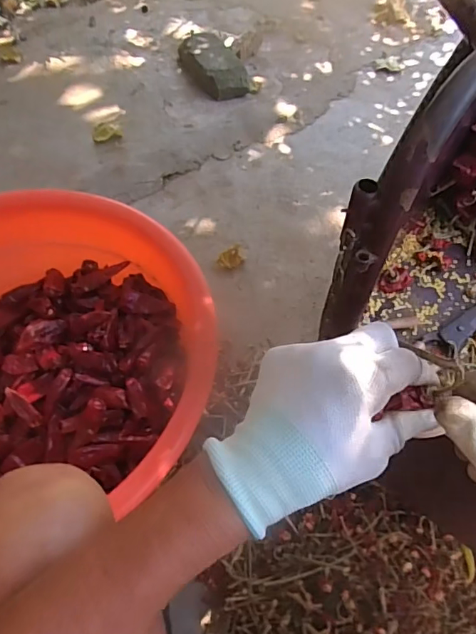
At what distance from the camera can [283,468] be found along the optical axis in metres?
0.25

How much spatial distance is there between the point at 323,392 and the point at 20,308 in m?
0.73

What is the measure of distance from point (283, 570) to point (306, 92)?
115.1cm

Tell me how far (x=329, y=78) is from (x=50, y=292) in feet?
3.25

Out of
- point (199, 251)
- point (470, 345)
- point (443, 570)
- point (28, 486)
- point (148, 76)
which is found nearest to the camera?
point (28, 486)

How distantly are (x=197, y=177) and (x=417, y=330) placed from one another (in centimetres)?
78.7

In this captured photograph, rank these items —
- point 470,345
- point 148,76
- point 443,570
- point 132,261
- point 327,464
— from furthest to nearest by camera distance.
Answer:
point 148,76 > point 132,261 > point 443,570 > point 470,345 > point 327,464

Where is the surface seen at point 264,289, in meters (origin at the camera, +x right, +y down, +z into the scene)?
(0.052, -0.055, 0.964)

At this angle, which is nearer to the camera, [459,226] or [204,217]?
[459,226]

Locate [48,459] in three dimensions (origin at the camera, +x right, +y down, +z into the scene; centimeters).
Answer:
(-25.8, 19.4, 65.7)

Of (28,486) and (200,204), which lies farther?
(200,204)

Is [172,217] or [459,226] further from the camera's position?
[172,217]

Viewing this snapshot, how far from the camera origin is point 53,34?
1352mm

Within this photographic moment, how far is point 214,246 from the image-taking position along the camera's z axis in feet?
3.37

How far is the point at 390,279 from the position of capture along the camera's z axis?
0.47 meters

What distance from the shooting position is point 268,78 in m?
1.32

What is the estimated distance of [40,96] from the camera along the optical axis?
3.919ft

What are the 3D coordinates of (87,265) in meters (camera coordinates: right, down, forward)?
(-0.268, -0.092, 0.855)

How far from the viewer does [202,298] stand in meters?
0.69

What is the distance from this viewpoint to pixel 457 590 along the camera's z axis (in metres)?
0.62

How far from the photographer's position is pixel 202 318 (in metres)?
0.67

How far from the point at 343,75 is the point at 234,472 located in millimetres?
1359

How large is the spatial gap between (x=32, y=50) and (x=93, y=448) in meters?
1.18
